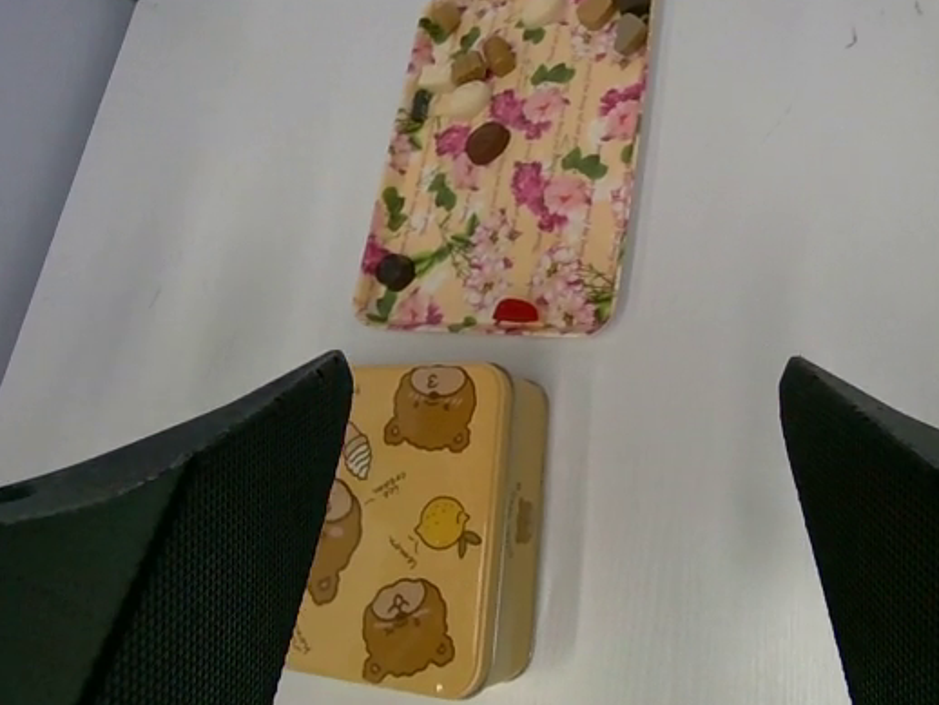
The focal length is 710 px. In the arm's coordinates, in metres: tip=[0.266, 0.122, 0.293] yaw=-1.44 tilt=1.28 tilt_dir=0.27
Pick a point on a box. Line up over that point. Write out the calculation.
Box: pixel (421, 586)
Where the gripper would land: (780, 496)
Offset right in the picture ≈ -0.188 m
Offset up in the picture ≈ -0.047 m
Picture right, in the arm's axes = (cos(yaw), sin(yaw)) = (cos(-1.44), sin(-1.44)) = (0.130, -0.991)
Picture up, in the arm's axes = (-sin(yaw), cos(yaw)) = (0.991, 0.130)
Move = offset right × picture right + offset up × picture up = -0.188 × (0.130, -0.991) + (-0.047) × (0.991, 0.130) = (-0.071, 0.180) m
Target = tip + move = (0.266, 0.122) + (-0.071, 0.180) = (0.195, 0.302) m
Distance to move = √((-0.071)² + 0.180²) = 0.193 m
Already lined up (within 0.02 m)? 0.193 ≥ 0.02, so no
